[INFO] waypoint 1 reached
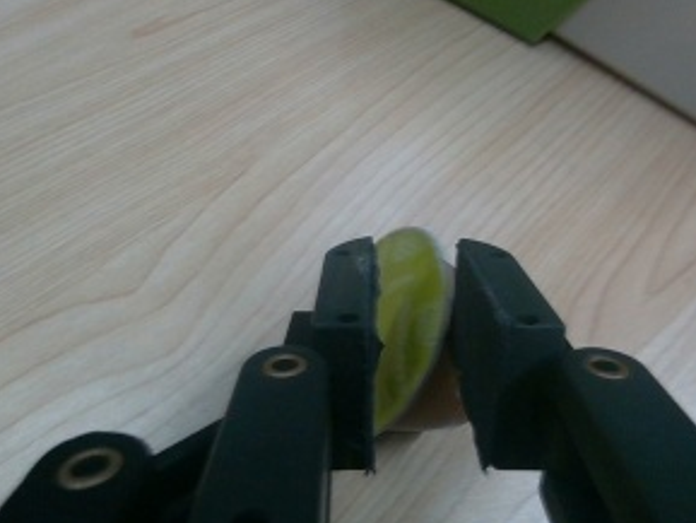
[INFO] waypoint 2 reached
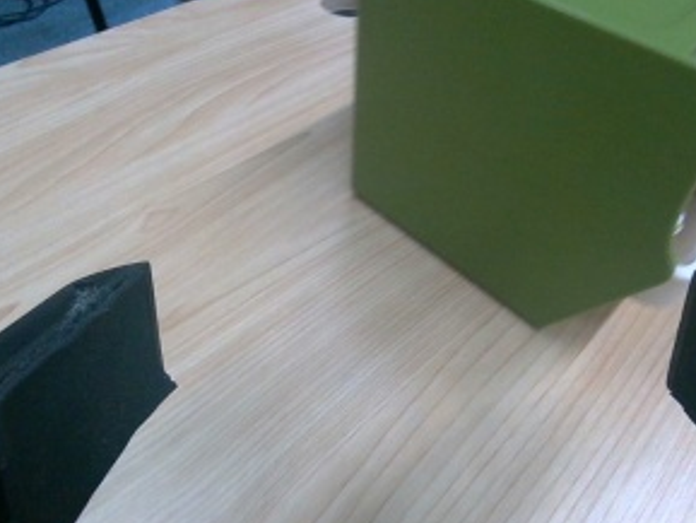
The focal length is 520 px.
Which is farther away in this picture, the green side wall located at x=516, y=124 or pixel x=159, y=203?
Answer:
Pixel x=159, y=203.
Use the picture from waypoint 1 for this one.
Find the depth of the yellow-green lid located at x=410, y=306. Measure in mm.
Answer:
Approximately 105 millimetres.
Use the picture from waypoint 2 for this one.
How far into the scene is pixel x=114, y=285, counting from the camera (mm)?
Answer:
Approximately 80 millimetres.
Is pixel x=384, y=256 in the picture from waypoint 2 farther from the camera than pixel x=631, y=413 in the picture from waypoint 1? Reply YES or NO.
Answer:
YES.
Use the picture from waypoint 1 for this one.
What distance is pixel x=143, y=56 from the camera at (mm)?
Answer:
Approximately 223 millimetres.
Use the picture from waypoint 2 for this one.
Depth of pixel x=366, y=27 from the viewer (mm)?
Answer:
Approximately 204 millimetres.
